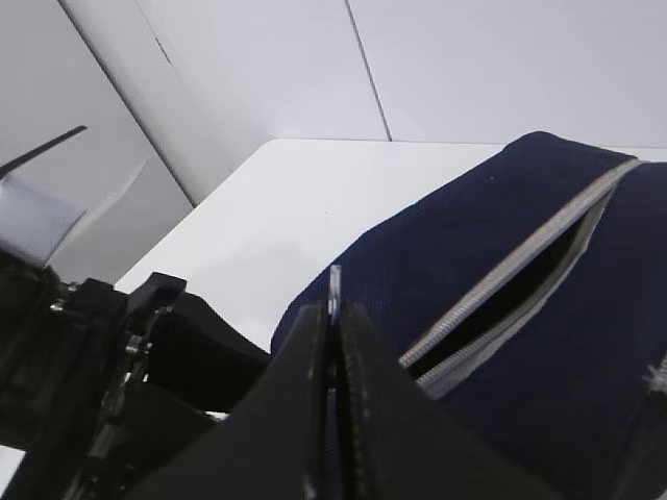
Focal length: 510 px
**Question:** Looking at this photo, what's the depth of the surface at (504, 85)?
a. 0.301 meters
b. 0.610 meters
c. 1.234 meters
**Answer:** b.

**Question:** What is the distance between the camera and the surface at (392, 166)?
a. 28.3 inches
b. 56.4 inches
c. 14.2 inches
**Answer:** a.

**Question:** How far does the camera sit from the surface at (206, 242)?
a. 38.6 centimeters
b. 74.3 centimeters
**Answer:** b.

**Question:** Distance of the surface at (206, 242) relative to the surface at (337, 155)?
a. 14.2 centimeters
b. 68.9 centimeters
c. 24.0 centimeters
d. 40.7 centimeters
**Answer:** c.

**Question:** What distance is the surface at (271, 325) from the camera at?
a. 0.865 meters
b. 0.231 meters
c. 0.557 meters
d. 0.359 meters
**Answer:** c.

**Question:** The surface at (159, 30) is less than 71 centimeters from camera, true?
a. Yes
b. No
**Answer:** b.

